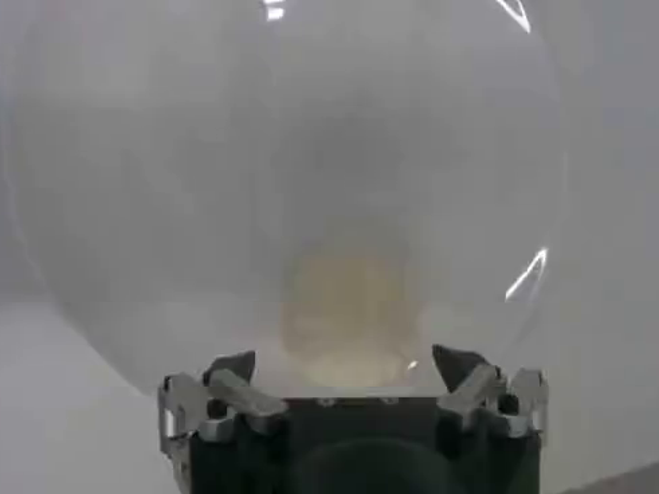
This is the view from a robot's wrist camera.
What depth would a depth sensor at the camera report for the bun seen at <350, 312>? Approximately 27.1 cm.
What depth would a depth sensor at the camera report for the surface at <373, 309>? Approximately 27.4 cm.
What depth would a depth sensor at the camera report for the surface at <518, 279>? Approximately 30.3 cm.
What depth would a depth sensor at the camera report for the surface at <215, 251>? Approximately 24.7 cm.
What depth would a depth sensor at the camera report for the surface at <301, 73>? Approximately 25.5 cm.
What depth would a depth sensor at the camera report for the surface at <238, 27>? Approximately 24.1 cm.
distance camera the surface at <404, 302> Approximately 27.9 cm.
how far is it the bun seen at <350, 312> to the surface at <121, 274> Approximately 13.0 cm.
